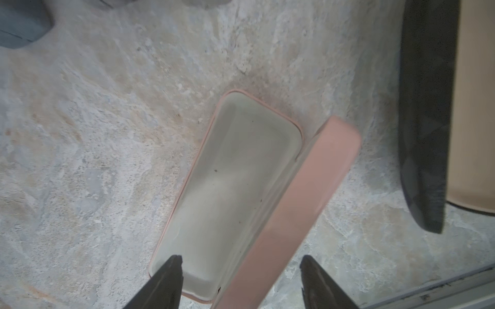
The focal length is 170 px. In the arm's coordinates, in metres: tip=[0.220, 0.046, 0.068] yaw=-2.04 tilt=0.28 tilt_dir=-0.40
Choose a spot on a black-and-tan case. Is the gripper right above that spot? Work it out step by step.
Black-and-tan case: pixel (425, 120)
Going straight down, the gripper lands at: (243, 212)
Gap right in the picture ≈ 0.094 m
Gap up in the picture ≈ 0.070 m
Picture right, in the arm's axes = (cos(yaw), sin(yaw)) = (cos(-2.04), sin(-2.04)) = (-0.452, -0.892)
Picture up, in the arm's axes = (-sin(yaw), cos(yaw)) = (0.892, -0.452)
Move = gap right × picture right + gap up × picture up = 0.094 × (-0.452, -0.892) + 0.070 × (0.892, -0.452) = (0.020, -0.115) m
Goal = tip + move = (0.220, 0.046) + (0.020, -0.115) = (0.240, -0.069) m
Distance to move = √(0.020² + (-0.115)²) = 0.117 m
Lined up (within 0.02 m)? 0.117 ≥ 0.02, so no
